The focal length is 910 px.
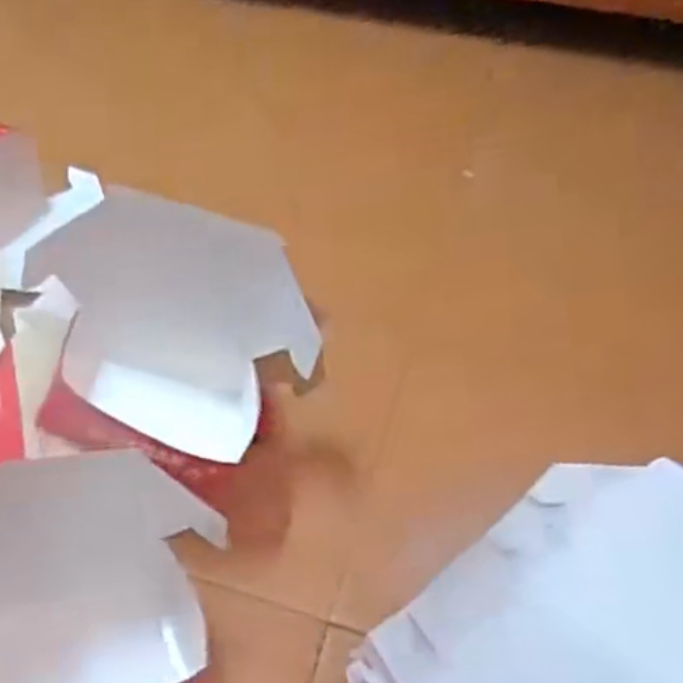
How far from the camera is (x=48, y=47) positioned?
173.7 cm

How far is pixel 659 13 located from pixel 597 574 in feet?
3.895

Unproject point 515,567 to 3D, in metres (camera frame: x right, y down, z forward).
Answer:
(0.148, 0.202, 0.863)

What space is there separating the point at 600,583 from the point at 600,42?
1.213 metres

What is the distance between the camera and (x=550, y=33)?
178.3 centimetres

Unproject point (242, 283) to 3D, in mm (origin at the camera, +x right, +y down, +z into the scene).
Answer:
(-98, -56, 870)

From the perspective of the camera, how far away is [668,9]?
1.700 metres

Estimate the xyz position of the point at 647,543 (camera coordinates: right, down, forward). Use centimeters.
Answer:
(25.9, 17.7, 87.1)

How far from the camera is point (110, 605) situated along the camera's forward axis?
756 mm

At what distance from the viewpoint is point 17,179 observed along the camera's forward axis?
45.97 inches

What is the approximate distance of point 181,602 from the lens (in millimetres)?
761

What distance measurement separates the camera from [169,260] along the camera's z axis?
0.873 meters

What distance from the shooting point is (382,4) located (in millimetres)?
1895

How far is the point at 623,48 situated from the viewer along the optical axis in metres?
1.705

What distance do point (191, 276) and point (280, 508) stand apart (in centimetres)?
25.4
